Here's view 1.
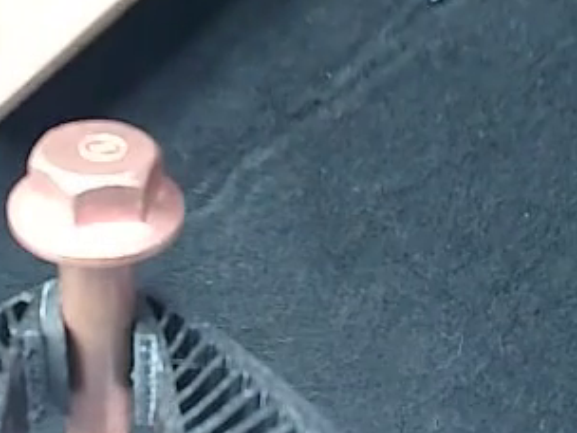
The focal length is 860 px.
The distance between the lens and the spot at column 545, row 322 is 0.261 metres.
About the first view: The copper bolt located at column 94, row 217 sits 0.107 metres from the camera.
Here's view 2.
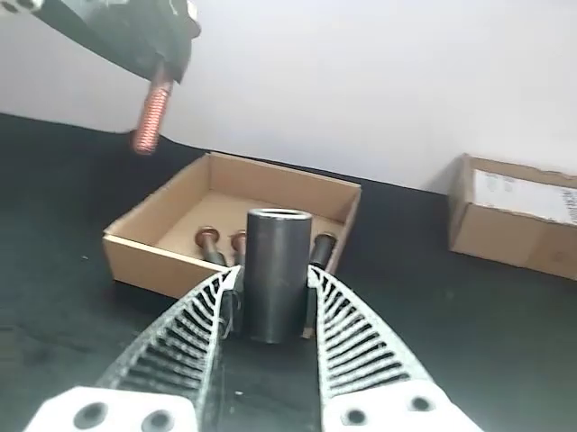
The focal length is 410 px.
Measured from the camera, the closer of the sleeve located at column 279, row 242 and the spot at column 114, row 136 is the sleeve located at column 279, row 242.
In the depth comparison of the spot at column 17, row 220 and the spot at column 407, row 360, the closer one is the spot at column 407, row 360.
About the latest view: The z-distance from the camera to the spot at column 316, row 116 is 0.452 metres.
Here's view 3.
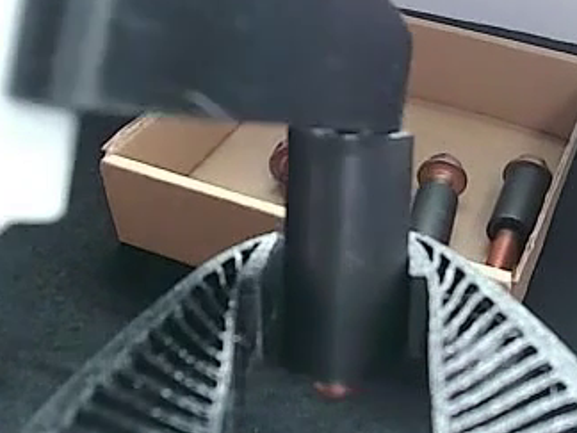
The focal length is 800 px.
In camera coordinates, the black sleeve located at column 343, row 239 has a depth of 0.114 metres.
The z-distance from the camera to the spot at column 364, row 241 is 0.114 metres.
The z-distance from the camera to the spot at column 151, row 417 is 0.093 metres.
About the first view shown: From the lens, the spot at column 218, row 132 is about 0.253 metres away.
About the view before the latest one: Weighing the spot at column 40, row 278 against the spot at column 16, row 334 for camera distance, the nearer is the spot at column 16, row 334.
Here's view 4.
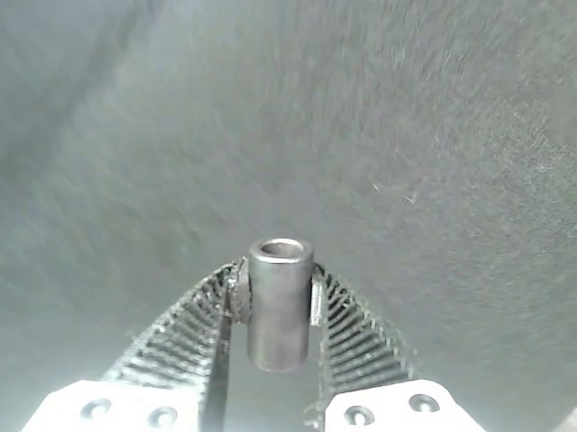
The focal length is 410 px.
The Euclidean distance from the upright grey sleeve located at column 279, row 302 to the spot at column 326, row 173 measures 0.097 metres.
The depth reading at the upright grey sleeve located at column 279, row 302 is 0.122 metres.
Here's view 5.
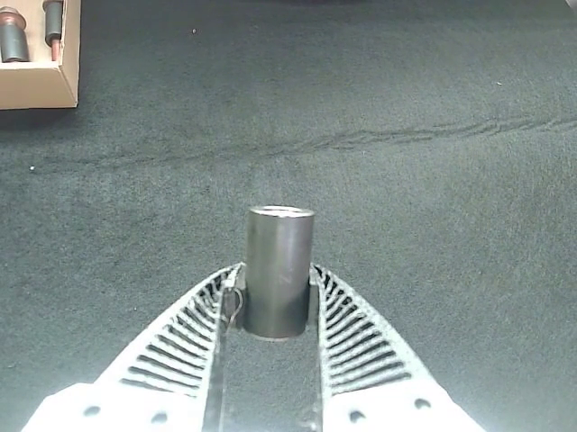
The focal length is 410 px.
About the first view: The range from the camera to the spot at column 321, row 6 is 0.245 metres.
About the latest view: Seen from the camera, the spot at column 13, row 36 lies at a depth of 0.304 metres.
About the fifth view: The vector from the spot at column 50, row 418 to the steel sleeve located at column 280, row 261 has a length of 0.063 metres.
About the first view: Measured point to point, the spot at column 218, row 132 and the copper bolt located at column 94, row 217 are 0.148 metres apart.
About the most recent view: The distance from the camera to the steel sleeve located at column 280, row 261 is 0.115 metres.
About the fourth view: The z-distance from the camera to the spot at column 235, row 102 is 0.196 metres.
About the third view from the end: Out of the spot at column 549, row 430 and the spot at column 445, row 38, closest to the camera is the spot at column 549, row 430.
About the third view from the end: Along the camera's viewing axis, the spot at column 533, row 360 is 0.096 metres out.
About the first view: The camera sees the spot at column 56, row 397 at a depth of 0.123 metres.
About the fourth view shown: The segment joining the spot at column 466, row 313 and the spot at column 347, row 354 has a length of 0.152 metres.
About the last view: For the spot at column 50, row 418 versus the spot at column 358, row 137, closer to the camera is the spot at column 50, row 418.
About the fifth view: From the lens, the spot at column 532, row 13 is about 0.487 metres away.
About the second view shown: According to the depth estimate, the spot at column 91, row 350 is 0.257 metres from the camera.
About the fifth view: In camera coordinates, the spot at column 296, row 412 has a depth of 0.243 metres.
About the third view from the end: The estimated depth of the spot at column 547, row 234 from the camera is 0.324 metres.
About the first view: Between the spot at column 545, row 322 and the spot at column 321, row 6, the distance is 0.112 metres.
